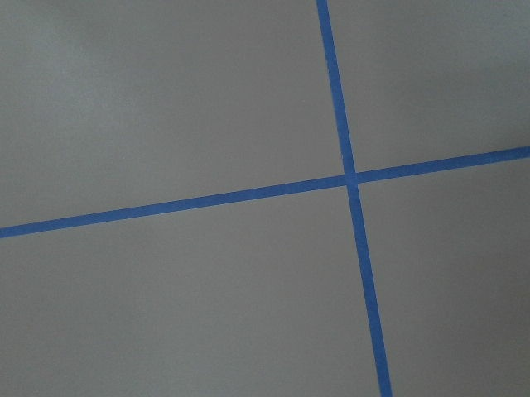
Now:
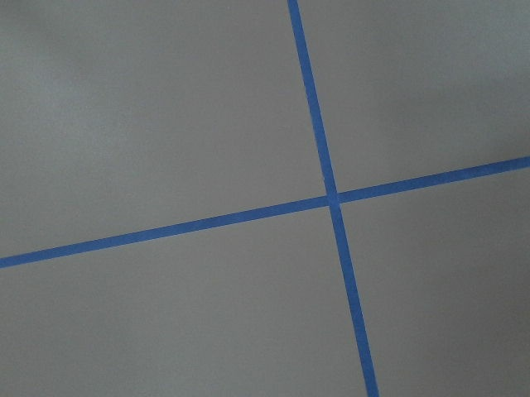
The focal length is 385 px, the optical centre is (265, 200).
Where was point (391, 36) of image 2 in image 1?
[418, 13]
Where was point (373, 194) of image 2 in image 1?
[392, 175]
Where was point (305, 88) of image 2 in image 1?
[326, 63]
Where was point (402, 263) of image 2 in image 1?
[419, 247]
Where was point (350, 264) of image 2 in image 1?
[366, 246]
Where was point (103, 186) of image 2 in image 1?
[113, 157]
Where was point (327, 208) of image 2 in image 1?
[344, 187]
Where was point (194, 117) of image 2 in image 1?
[209, 89]
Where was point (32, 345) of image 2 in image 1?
[36, 317]
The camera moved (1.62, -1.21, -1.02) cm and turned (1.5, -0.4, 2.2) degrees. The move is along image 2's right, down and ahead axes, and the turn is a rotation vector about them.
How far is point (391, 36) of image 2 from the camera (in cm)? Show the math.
In image 1: (418, 13)
Lens distortion: small
Without the rotation = (418, 13) rotated by (-1.5, 0.4, -2.2) degrees = (412, 19)
Disparity in x = 412 - 391 = 21 px
Pixels from centre = 412 - 265 = 147 px
Depth = (focal length * move right - pixels from centre * move ahead) / disparity = (385 * 1.62 - 147 * (-1.02)) / 21 = (623.7 - (-149.94)) / 21 = 773.64 / 21 = 36.8 cm
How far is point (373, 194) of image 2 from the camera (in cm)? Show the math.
In image 1: (392, 175)
Lens distortion: small
Without the rotation = (392, 175) rotated by (-1.5, 0.4, -2.2) degrees = (394, 180)
Disparity in x = 394 - 373 = 21 px
Pixels from centre = 394 - 265 = 129 px
Depth = (focal length * move right - pixels from centre * move ahead) / disparity = (385 * 1.62 - 129 * (-1.02)) / 21 = (623.7 - (-131.58)) / 21 = 755.28 / 21 = 36.0 cm
